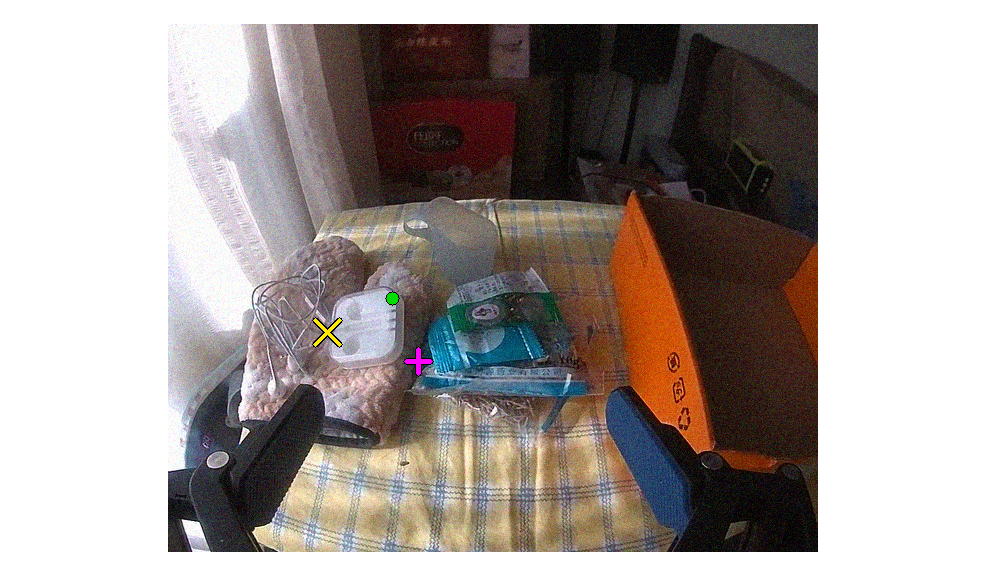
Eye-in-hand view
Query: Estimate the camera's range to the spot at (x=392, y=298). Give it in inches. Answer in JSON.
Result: {"result_in": 9.8}
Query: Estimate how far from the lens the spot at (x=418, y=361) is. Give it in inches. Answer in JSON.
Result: {"result_in": 10.2}
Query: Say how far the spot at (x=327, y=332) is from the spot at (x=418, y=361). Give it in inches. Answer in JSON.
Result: {"result_in": 3.2}
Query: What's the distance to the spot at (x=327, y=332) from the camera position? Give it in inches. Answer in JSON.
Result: {"result_in": 10.2}
